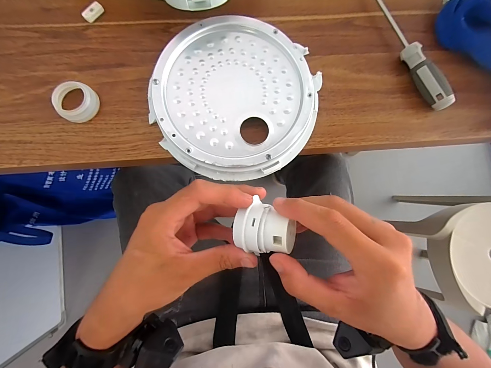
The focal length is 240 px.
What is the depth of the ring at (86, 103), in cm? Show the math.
Edge pixels: (51, 102), (100, 102)
True size ≈ 5.6 cm
Size in pixels = 100 − 51 = 49 px
Distance = focal length × true size ÷ size in pixels = 240 × 5.6 ÷ 49 = 27.4 cm
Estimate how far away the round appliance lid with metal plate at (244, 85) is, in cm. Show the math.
Edge pixels: (147, 98), (318, 98)
True size ≈ 20.2 cm
Size in pixels = 318 − 147 = 171 px
Distance = focal length × true size ÷ size in pixels = 240 × 20.2 ÷ 171 = 28.4 cm
